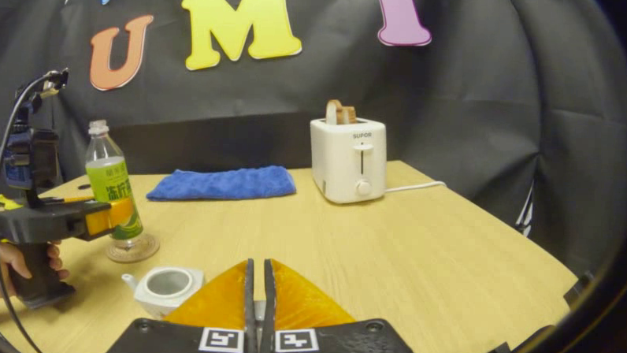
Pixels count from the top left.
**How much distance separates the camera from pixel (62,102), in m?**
0.593m

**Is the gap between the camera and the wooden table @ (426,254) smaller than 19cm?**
Nope

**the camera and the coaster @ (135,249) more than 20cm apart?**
Yep

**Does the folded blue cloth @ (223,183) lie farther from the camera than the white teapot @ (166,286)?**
Yep

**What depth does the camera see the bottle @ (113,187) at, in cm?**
24.0cm

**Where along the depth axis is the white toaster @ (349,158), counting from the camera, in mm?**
448mm

